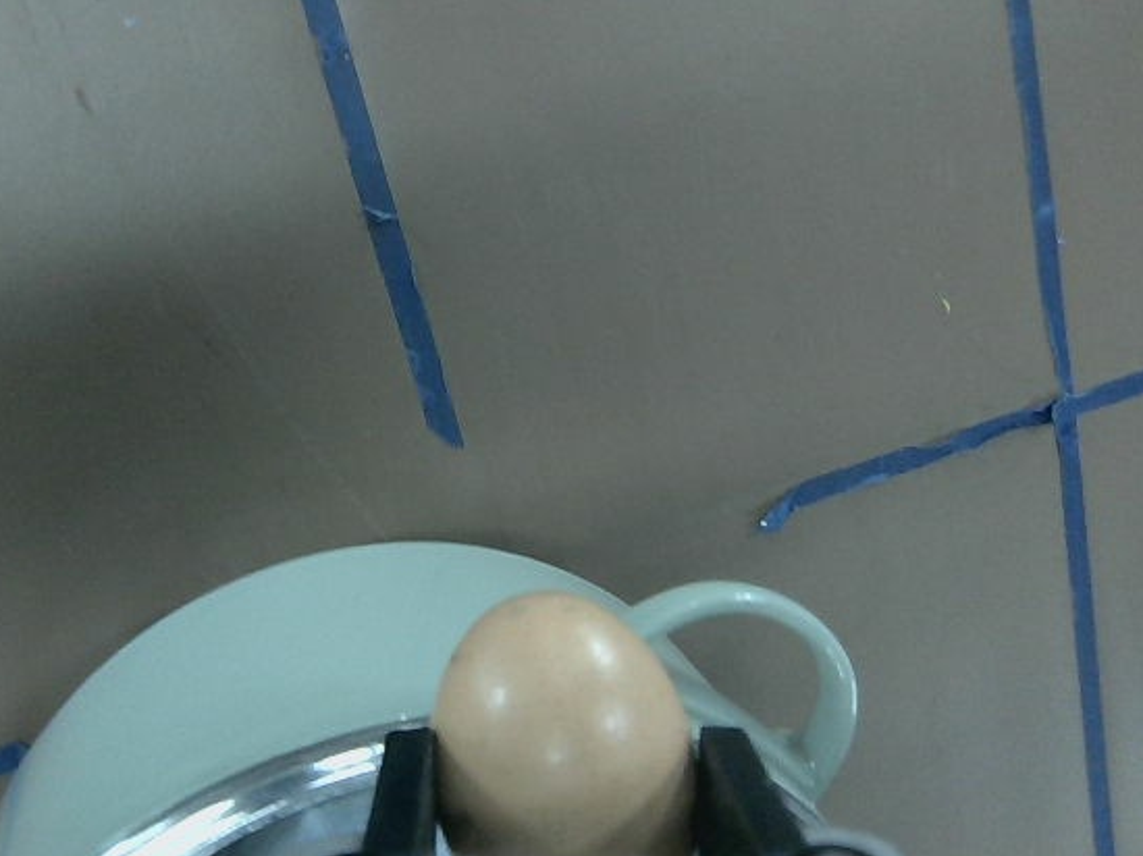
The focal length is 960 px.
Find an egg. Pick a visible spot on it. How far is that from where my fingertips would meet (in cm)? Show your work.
Where the fingertips would meet: pixel (564, 790), depth ≈ 16.0 cm
Egg: pixel (560, 721), depth ≈ 14.1 cm
Forward = object depth − fingertip depth = 14.1 − 16.0 = -1.9 cm
Right of the fingertips ≈ -0.2 cm
Down from the fingertips ≈ -1.7 cm
Distance = √(forward² + right² + down²) = √((-1.9)² + (-0.2)² + (-1.7)²) = 2.6 cm
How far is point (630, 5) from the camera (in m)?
0.305
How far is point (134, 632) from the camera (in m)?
0.308
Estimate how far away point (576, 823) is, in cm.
13.8
